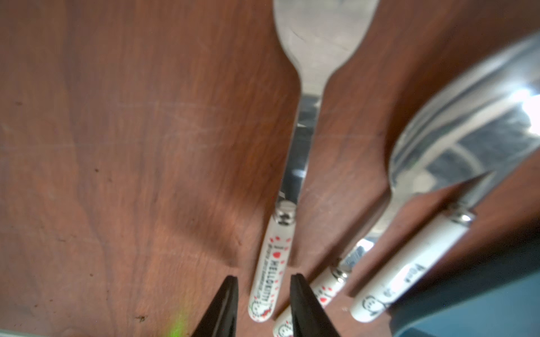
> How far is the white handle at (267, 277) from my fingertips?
roughly 0.8 cm
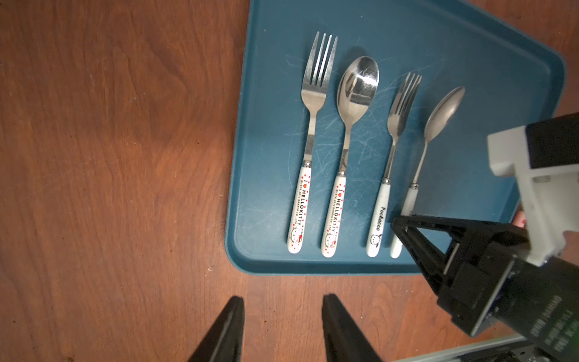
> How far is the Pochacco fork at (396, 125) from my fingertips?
roughly 18.7 cm
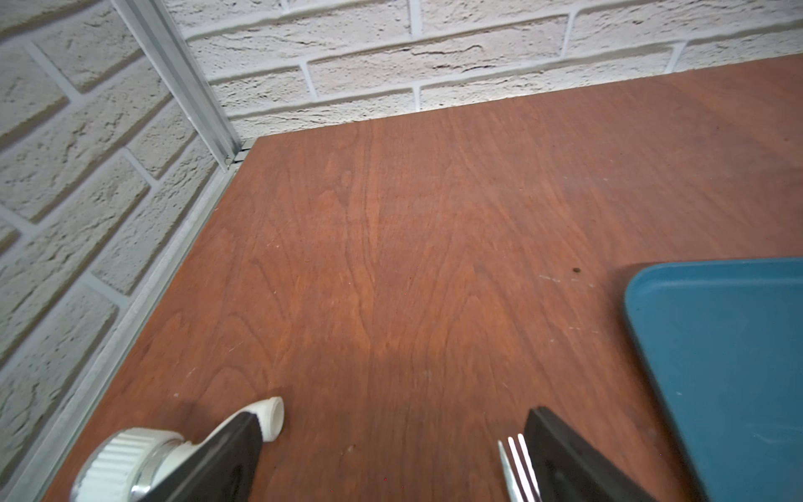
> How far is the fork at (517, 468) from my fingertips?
roughly 7.9 cm
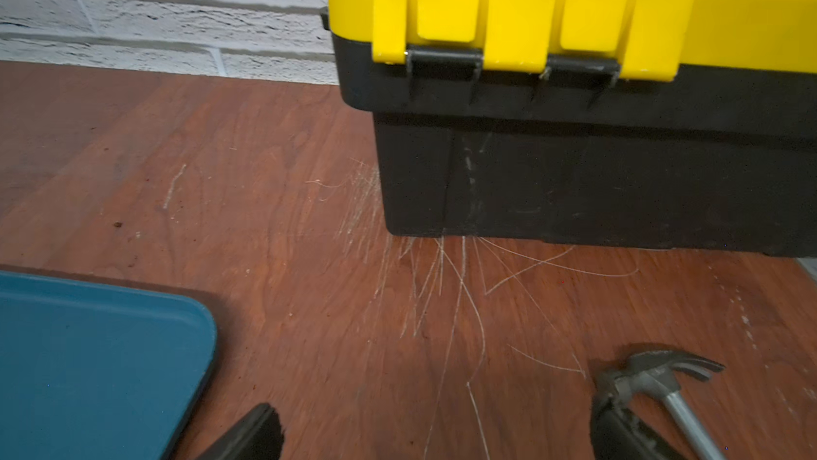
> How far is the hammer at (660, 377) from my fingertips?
roughly 12.5 cm
